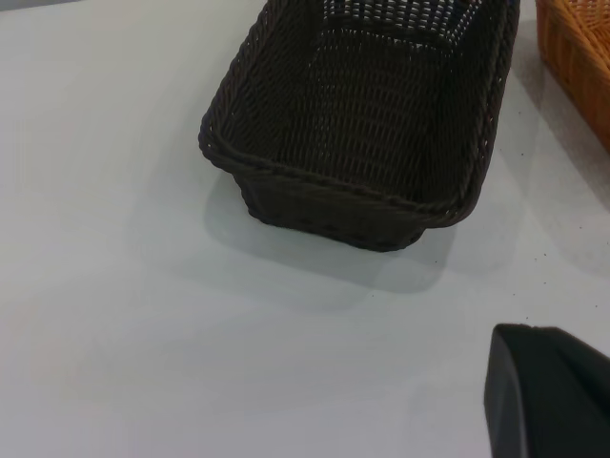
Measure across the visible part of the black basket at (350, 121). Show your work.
True size: about 20.1 cm
Edge pixels: (224, 79), (494, 135)
Apparent size = sqrt((494 - 224)^2 + (135 - 79)^2) = 276 px
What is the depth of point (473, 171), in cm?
40.6
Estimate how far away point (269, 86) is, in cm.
48.7
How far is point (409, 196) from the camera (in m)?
0.496
